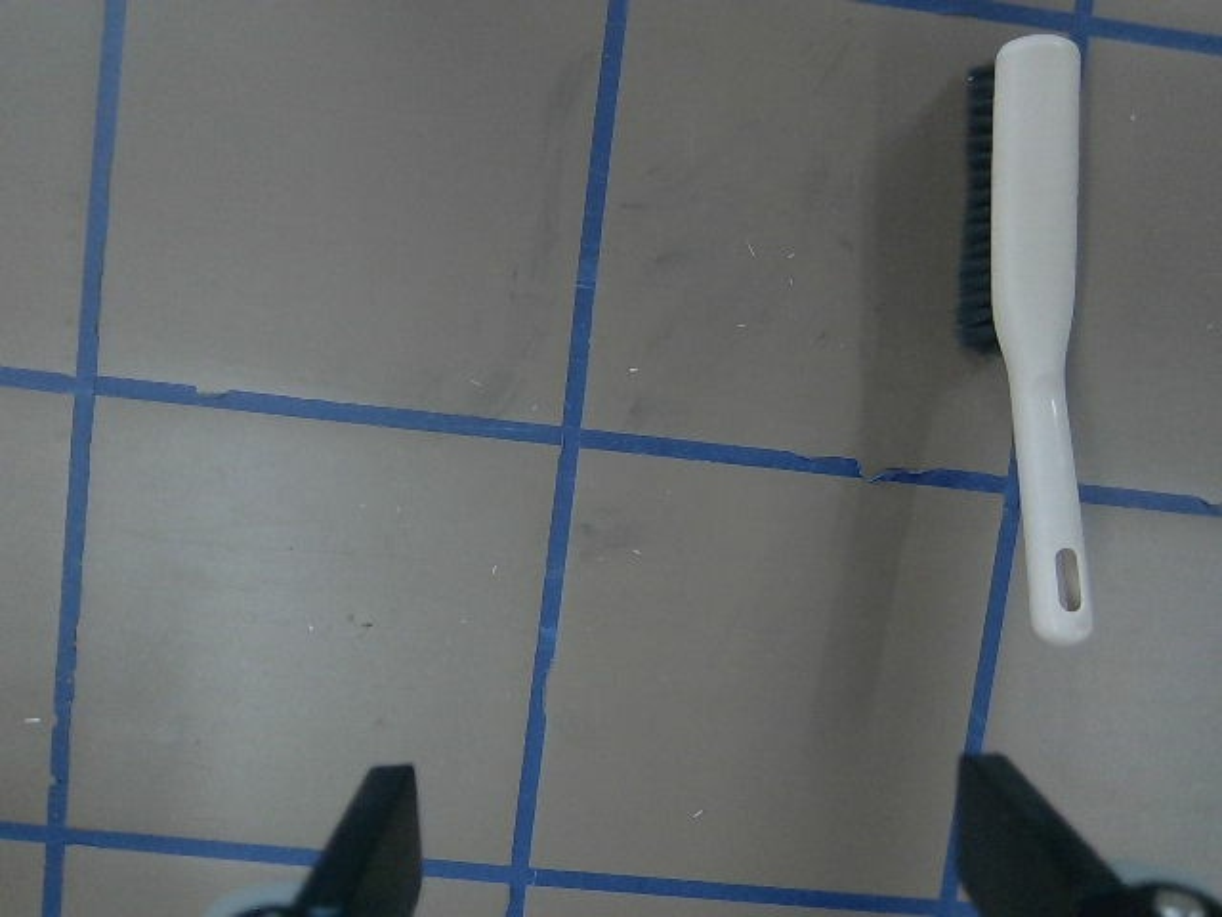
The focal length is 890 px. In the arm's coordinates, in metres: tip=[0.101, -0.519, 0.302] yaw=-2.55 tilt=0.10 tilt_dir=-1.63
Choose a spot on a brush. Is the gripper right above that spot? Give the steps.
Brush: pixel (1020, 230)
Spot straight below the gripper: (609, 557)
Error right in the picture ≈ 0.190 m
Error up in the picture ≈ 0.153 m
Picture right, in the arm's axes = (cos(yaw), sin(yaw)) = (cos(-2.55), sin(-2.55)) = (-0.830, -0.558)
Picture up, in the arm's axes = (-sin(yaw), cos(yaw)) = (0.558, -0.830)
Move = error right × picture right + error up × picture up = 0.190 × (-0.830, -0.558) + 0.153 × (0.558, -0.830) = (-0.072, -0.233) m
Goal = tip + move = (0.101, -0.519) + (-0.072, -0.233) = (0.029, -0.752) m
Length of the move = √((-0.072)² + (-0.233)²) = 0.244 m
Lined up (within 0.02 m)? 0.244 ≥ 0.02, so no
